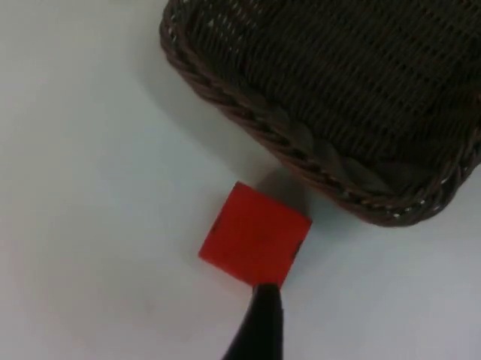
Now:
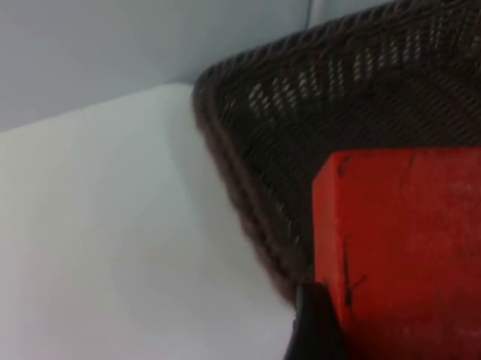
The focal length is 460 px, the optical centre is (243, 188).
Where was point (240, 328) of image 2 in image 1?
[109, 22]
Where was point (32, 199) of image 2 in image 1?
out of view
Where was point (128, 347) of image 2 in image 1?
[18, 67]
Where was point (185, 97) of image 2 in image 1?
out of view
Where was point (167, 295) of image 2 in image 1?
[38, 18]
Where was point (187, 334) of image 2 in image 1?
[65, 41]
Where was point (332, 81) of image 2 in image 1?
out of view
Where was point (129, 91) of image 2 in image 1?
out of view
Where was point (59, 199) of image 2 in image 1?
out of view
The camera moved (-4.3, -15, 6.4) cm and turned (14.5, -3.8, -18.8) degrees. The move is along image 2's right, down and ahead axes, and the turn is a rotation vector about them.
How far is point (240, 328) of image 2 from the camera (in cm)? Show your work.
In image 1: (109, 22)
Lens distortion: small
With the camera's turn undone = (109, 22) rotated by (-14.5, 3.8, 18.8) degrees = (186, 118)
Shift in y = 118 - 328 = -210 px
Pixels from centre = 118 - 188 = -70 px
Depth = (focal length × move down - pixels from centre × move ahead) / shift = (460 × (-15) - (-70) × 6.4) / (-210) = (-6900 - (-448)) / (-210) = -6452 / (-210) = 30.7 cm
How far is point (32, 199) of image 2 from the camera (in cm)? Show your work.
In image 1: out of view, so can't triangulate
Estimated depth ≈ 35.8 cm
